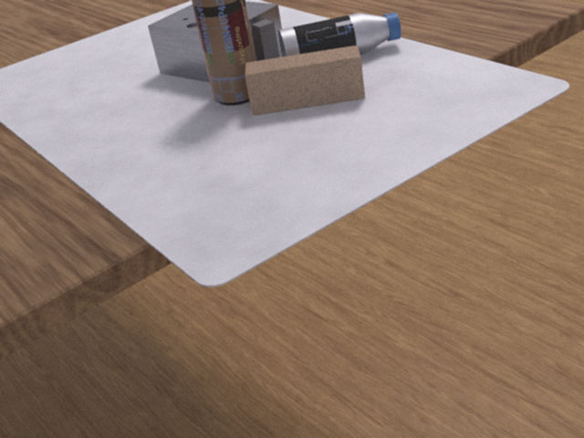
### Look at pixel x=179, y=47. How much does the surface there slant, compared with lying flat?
90°

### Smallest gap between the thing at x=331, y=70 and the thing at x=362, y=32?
5.8 cm

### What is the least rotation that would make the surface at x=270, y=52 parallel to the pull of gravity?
0°

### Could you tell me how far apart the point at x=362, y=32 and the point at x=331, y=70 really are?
11.4 cm

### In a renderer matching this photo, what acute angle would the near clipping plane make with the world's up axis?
33°

